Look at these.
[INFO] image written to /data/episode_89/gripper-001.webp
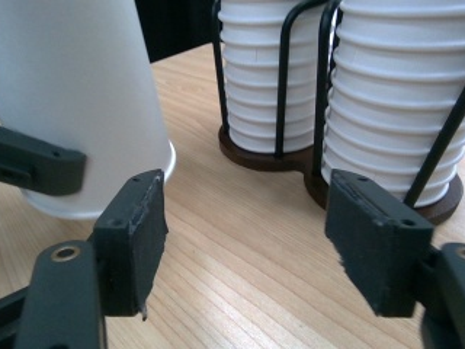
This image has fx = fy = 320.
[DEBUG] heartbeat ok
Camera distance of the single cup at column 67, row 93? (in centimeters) 12.7
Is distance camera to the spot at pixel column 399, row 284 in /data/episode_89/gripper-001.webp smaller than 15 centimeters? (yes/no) yes
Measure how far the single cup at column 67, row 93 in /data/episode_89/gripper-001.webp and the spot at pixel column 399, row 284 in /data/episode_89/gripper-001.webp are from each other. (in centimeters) 13.3
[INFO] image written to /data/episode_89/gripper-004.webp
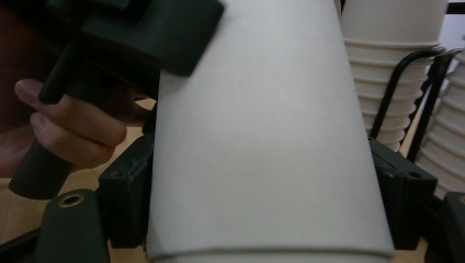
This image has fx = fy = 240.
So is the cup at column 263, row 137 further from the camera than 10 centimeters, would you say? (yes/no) no
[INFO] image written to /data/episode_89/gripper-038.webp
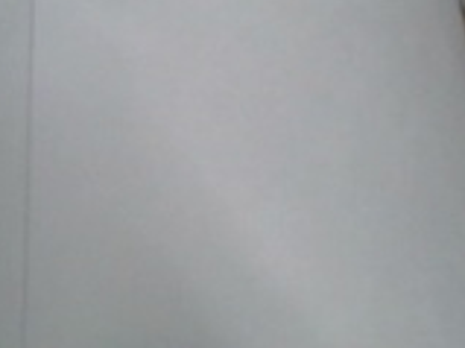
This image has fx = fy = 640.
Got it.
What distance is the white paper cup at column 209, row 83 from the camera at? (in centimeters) 5.6
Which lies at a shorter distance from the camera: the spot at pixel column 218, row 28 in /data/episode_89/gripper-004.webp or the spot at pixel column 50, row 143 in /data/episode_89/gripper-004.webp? spot at pixel column 218, row 28 in /data/episode_89/gripper-004.webp
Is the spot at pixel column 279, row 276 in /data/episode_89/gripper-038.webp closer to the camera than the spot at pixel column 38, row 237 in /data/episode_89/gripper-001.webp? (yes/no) yes
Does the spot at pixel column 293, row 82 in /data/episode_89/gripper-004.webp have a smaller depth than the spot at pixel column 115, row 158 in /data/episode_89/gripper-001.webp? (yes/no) yes
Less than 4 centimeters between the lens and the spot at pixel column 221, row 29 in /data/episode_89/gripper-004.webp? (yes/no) no
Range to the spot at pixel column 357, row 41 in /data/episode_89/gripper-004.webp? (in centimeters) 20.1
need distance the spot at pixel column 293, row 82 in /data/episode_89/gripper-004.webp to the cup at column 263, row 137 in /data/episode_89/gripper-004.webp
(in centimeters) 1.7
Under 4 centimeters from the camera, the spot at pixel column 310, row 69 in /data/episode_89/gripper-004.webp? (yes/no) no
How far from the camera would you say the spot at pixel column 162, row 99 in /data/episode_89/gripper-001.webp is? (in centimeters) 41.7
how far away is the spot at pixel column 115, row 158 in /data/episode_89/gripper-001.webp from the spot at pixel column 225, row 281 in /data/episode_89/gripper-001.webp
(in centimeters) 9.6
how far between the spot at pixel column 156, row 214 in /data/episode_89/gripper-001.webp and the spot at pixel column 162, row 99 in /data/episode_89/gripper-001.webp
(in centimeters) 35.5
